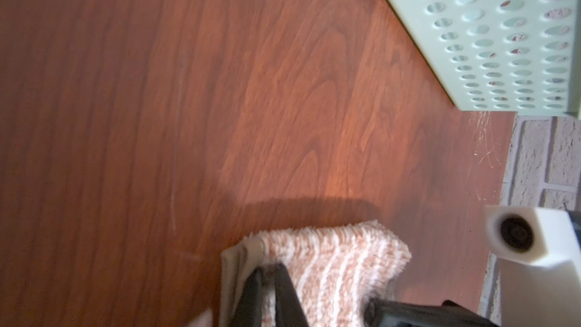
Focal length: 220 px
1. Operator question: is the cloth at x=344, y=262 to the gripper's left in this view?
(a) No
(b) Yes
(a) No
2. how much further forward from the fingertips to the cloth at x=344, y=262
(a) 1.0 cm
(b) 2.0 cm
(b) 2.0 cm
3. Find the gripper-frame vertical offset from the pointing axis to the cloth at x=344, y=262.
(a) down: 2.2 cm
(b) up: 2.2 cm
(a) down: 2.2 cm
